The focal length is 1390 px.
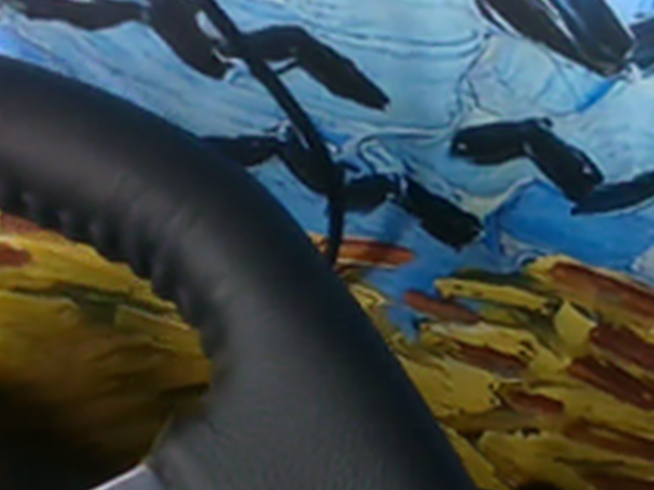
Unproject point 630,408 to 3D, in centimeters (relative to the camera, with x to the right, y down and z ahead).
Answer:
(7.6, 4.1, 34.3)

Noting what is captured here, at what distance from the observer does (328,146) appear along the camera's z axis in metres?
0.339

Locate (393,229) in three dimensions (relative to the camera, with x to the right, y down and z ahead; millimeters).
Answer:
(16, -4, 342)

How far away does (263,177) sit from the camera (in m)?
0.344

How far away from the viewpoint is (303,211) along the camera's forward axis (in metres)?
0.345

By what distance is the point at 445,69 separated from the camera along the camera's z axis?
326 mm

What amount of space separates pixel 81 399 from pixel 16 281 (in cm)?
3.4

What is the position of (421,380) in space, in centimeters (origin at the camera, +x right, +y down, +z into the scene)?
(2.4, 3.4, 35.4)

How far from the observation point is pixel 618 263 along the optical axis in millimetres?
332

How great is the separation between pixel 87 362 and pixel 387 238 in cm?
8.4

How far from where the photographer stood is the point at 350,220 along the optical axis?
344 mm

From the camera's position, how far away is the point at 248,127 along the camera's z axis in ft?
1.119

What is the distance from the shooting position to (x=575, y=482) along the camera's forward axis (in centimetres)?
35.4

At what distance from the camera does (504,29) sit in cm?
31.9
